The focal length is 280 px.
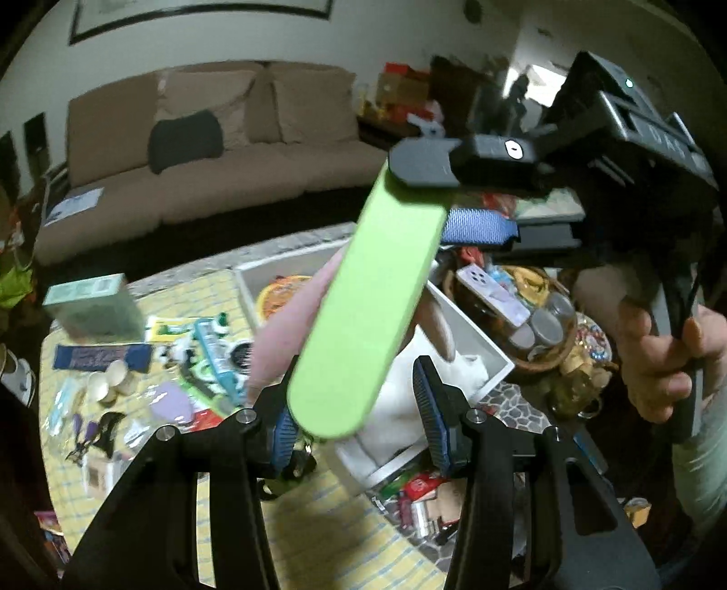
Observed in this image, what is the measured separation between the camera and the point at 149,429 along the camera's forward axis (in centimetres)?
27.1

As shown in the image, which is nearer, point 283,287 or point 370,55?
point 283,287

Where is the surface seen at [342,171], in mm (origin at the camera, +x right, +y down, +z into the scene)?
(-87, -566, 1206)

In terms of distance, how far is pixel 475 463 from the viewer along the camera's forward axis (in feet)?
0.202

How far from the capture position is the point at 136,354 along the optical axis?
1.176ft

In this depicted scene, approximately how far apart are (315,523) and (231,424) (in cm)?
33.0

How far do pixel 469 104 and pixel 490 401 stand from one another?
2.480m

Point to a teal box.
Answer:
(91, 304)

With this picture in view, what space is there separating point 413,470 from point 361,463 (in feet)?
0.257

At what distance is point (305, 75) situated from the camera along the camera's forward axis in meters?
1.214

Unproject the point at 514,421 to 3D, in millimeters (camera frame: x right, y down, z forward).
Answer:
(286, 237, 429)

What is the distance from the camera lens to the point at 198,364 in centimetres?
39.0

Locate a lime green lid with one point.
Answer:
(373, 309)

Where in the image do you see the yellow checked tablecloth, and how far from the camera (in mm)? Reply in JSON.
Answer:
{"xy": [318, 522], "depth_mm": 275}

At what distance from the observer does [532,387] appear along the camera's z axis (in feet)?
1.631

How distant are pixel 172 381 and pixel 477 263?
624 millimetres

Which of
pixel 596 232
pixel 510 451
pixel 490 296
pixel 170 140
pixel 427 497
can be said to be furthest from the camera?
pixel 170 140

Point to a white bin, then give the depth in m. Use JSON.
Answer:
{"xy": [482, 345], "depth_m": 0.445}

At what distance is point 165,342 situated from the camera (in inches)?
16.31

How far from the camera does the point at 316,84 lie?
1277mm

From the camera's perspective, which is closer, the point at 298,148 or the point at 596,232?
the point at 596,232
